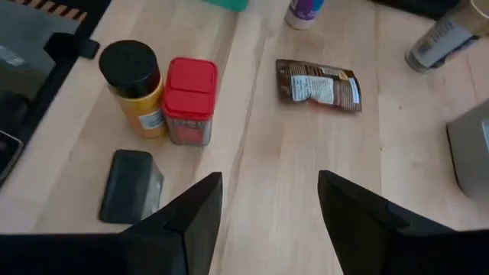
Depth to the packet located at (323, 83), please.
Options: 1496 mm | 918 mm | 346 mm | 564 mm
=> 346 mm
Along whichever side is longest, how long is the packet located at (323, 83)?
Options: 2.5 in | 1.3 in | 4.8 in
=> 4.8 in
